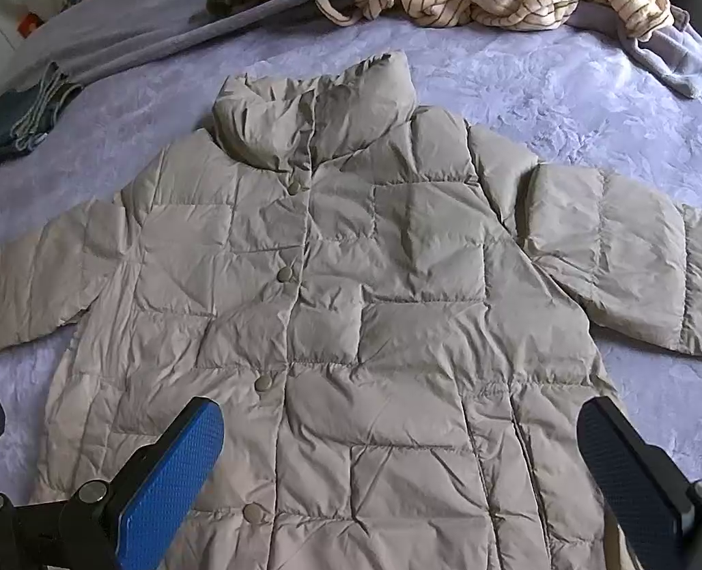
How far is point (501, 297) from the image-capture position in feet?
0.953

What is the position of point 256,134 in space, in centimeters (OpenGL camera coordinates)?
(-9.7, 14.9, -39.0)

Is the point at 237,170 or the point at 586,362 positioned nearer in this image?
the point at 586,362

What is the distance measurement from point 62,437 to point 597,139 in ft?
2.054

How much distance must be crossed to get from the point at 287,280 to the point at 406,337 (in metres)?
0.112

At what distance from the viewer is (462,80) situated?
44.1cm

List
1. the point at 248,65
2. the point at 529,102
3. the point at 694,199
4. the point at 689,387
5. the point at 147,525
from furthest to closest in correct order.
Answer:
1. the point at 248,65
2. the point at 529,102
3. the point at 694,199
4. the point at 689,387
5. the point at 147,525

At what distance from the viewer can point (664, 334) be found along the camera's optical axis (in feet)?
0.854

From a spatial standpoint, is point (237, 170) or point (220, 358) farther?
point (237, 170)

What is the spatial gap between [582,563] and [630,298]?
0.670 ft

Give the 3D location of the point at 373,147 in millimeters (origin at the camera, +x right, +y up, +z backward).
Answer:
(20, 129, -375)

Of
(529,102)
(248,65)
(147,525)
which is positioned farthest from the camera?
(248,65)

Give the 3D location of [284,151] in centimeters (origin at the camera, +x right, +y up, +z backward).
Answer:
(-6.8, 13.1, -39.4)

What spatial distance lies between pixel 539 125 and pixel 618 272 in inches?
7.88

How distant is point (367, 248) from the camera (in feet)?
1.121

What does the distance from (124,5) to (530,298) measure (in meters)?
1.123

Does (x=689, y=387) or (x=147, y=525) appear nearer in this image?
(x=147, y=525)

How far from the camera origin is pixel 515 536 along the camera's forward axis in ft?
0.714

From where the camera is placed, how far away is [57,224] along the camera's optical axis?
16.94 inches

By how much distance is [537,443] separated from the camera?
0.245m

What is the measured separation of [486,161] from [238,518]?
352 millimetres

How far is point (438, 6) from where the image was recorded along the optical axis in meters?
0.497

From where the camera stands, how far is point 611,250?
0.293 metres
